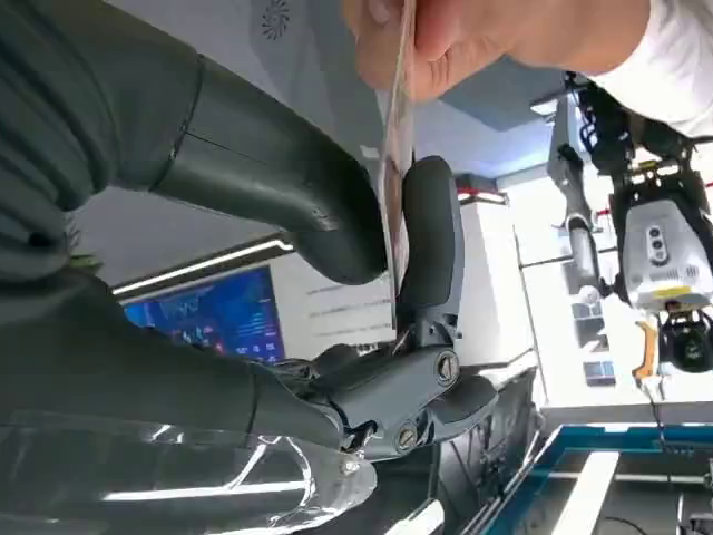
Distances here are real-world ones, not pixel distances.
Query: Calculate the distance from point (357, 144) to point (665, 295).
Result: 1.28 meters
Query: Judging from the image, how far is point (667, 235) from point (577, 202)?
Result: 0.39 meters
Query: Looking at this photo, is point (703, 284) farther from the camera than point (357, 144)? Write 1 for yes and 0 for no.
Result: 1
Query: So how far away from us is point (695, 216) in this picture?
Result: 1.60 meters
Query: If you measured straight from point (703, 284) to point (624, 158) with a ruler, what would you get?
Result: 0.55 meters
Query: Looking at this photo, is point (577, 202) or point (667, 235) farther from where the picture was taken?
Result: Point (577, 202)
